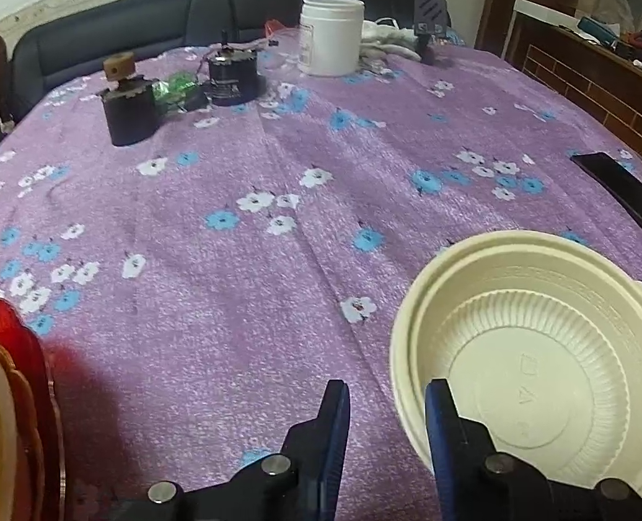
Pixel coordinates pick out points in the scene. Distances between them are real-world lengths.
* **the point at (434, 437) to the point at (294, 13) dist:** 1521 mm
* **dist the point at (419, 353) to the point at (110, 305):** 183 mm
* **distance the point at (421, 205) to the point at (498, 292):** 109 mm
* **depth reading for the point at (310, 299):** 213 mm
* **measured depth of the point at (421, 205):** 277 mm
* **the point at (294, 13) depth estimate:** 1234 mm
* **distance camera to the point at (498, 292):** 187 mm
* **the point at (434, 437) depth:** 88 mm
